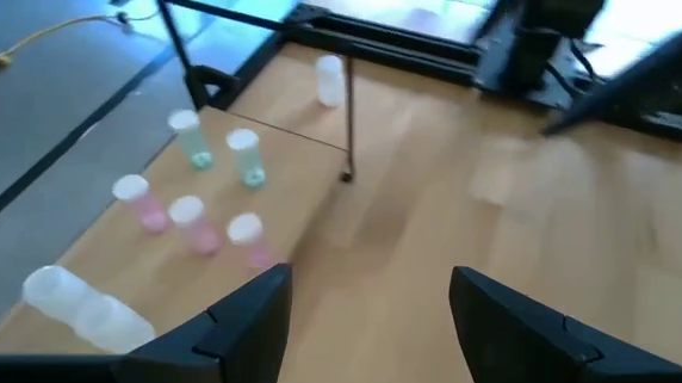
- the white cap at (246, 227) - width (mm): 27
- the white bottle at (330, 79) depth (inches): 19.8
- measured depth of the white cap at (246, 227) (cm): 30.1
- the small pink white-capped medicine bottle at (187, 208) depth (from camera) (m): 0.315
